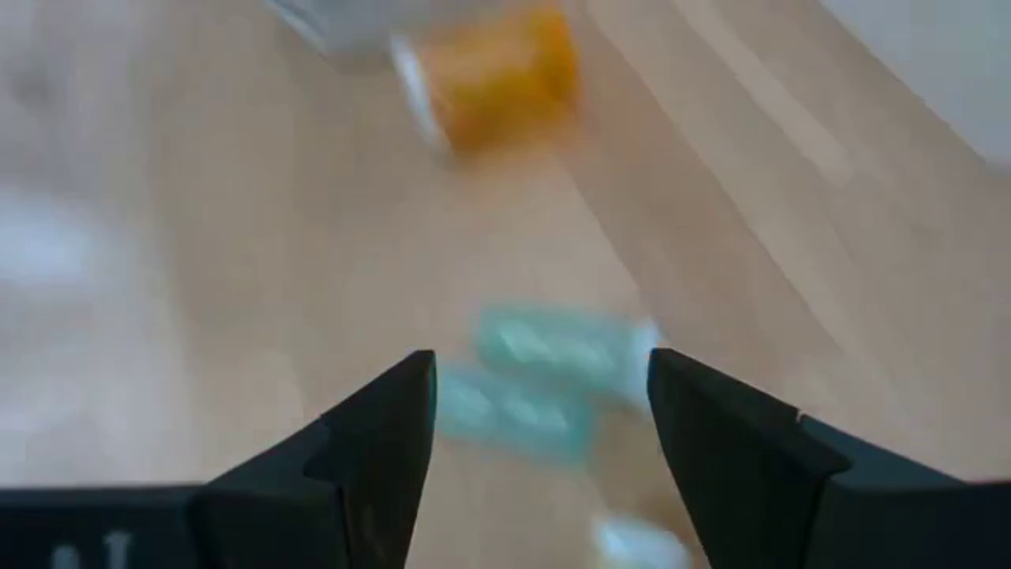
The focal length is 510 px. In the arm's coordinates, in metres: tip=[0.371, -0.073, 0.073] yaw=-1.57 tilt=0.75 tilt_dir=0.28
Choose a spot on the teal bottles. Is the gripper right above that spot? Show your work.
Teal bottles: at (545, 372)
Spot straight below the gripper: (588, 410)
Error right in the picture ≈ -0.014 m
Error up in the picture ≈ 0.014 m
Picture right, in the arm's axes = (cos(yaw), sin(yaw)) = (cos(-1.57), sin(-1.57)) = (0.001, -1.000)
Picture up, in the arm's axes = (-sin(yaw), cos(yaw)) = (1.000, 0.001)
Move = error right · picture right + error up · picture up = -0.014 · (0.001, -1.000) + 0.014 · (1.000, 0.001) = (0.014, 0.014) m
New position = tip + move = (0.371, -0.073) + (0.014, 0.014) = (0.385, -0.059) m
Length of the move = √(0.014² + 0.014²) = 0.01980 m
Lined up (within 0.02 m)? 0.01980 < 0.02, so yes
